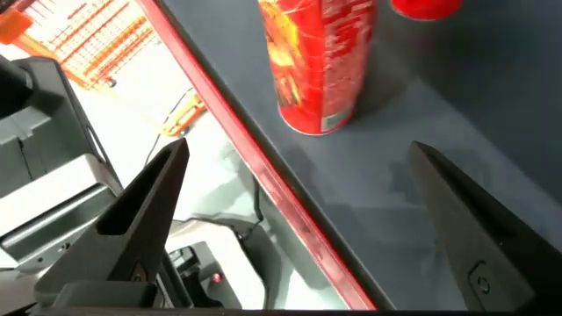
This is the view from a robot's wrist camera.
Prompt: How far back from the lens is the point at (532, 100)? No need to be exact.
Response: 23 cm

Prompt: How far away from the viewer does the point at (262, 240) sit? No need to be exact.
Response: 107 cm

Prompt: How far does the point at (178, 173) lie from the point of view of this shot? No need to be exact.
Response: 11 cm

Prompt: Give me the depth of the point at (424, 288). No need to be exact.
Response: 21 cm

Prompt: Quick one: depth of the point at (186, 247)? No need to be exact.
Response: 103 cm

Prompt: how far apart the point at (54, 122) and the point at (424, 288)
No need to be exact.
Response: 49 cm

Prompt: For this image, determine the depth of the point at (513, 279). No need to be exact.
Response: 7 cm

